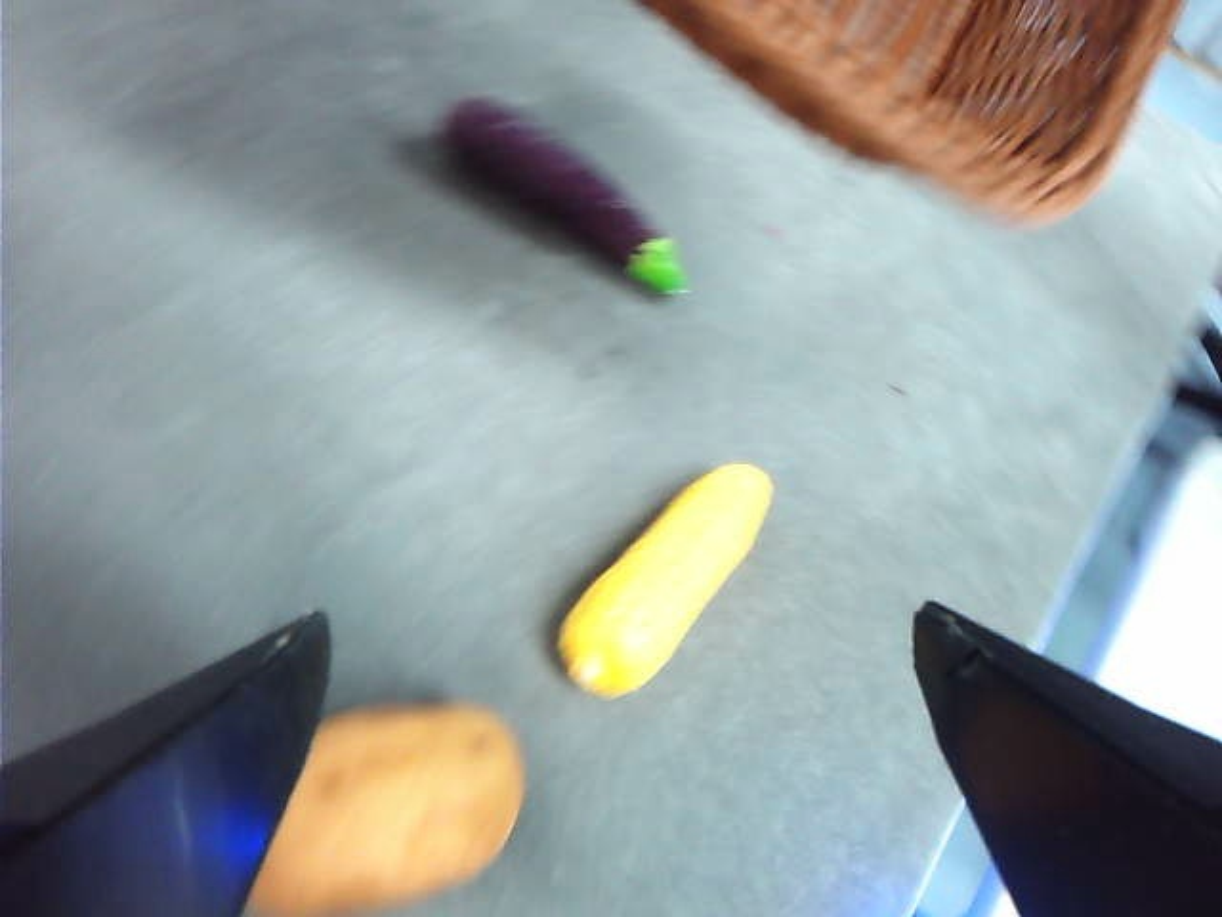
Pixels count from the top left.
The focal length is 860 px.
From this photo, how wide is the eggplant at pixel [493, 142]? No need to be exact.
Answer: 4 centimetres
From the camera's point of view, which is nearer: the brown wicker basket at pixel [1003, 100] or the eggplant at pixel [493, 142]?
Answer: The brown wicker basket
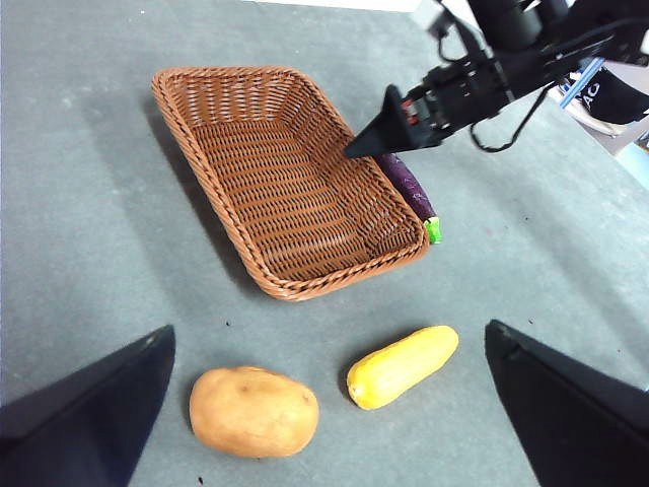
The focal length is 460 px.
From the camera's point of view, which is nearer: the potato at pixel [248, 411] or the brown wicker basket at pixel [316, 222]?
Answer: The potato
